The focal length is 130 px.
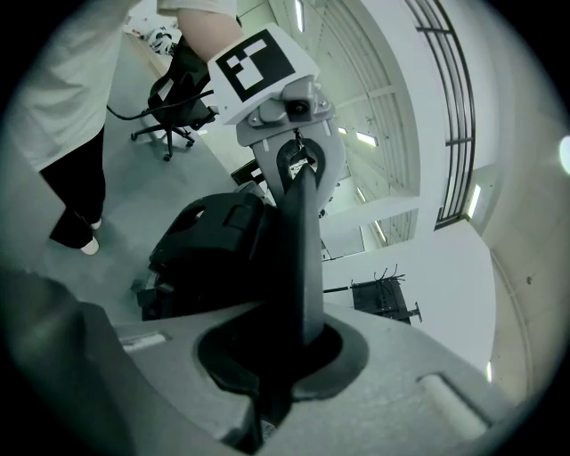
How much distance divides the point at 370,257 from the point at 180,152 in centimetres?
306.6

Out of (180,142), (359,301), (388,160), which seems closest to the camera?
(180,142)

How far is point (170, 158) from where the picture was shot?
0.905m

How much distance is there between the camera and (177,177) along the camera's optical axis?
943 millimetres

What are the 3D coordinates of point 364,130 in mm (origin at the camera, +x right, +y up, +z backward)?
(1955, 2443, -2680)

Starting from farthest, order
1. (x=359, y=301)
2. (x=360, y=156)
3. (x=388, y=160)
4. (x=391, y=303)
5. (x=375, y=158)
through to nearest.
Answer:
(x=360, y=156) → (x=375, y=158) → (x=388, y=160) → (x=359, y=301) → (x=391, y=303)

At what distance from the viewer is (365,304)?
4.822ft

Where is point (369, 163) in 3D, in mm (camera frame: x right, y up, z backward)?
(2352, 1831, -3298)

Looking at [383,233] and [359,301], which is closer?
[359,301]

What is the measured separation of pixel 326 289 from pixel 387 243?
114.73 inches

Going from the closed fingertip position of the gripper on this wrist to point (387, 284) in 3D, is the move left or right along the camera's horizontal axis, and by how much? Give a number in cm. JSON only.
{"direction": "right", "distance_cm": 135.5}

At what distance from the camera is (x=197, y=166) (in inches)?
47.40

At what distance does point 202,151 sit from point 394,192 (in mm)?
3500

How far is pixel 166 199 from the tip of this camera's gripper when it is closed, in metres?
1.168

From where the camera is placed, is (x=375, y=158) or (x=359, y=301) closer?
(x=359, y=301)

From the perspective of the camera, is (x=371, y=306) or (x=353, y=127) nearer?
(x=371, y=306)

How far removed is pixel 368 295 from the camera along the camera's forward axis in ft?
5.029

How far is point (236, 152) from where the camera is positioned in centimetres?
223.8

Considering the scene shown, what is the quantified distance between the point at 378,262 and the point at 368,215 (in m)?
0.873

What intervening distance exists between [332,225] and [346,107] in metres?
3.536

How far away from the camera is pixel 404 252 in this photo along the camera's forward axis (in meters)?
1.824

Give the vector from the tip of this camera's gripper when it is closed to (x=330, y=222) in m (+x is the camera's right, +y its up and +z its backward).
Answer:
(0.704, 0.132, -1.977)

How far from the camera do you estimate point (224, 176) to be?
5.154 feet

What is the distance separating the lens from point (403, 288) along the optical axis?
4.839 feet

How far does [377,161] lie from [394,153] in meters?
0.999

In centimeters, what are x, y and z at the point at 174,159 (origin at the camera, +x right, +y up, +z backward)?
(-103.8, 61.9, -94.1)

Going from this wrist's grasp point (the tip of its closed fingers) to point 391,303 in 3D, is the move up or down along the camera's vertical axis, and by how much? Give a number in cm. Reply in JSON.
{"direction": "down", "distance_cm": 88.6}
